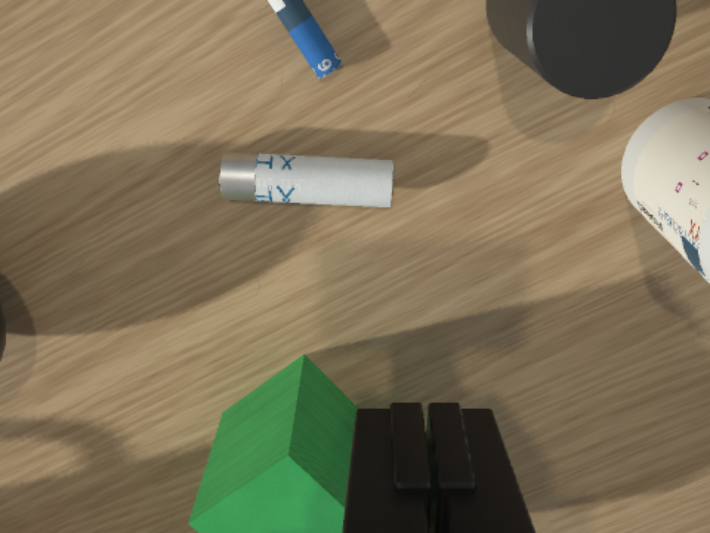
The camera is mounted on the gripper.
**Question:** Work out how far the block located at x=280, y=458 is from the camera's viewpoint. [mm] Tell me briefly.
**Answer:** Depth: 260 millimeters.

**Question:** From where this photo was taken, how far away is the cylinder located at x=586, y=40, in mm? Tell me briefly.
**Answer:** 189 millimeters or so.

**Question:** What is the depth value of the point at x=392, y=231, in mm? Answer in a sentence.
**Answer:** That's 294 millimeters.

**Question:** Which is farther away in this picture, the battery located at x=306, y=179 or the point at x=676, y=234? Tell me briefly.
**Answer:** Farther: the battery located at x=306, y=179

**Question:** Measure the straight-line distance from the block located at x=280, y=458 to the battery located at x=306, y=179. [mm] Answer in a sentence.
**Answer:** I get 103 millimeters.

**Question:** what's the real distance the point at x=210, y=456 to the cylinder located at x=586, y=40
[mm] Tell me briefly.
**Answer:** Just about 220 millimeters.

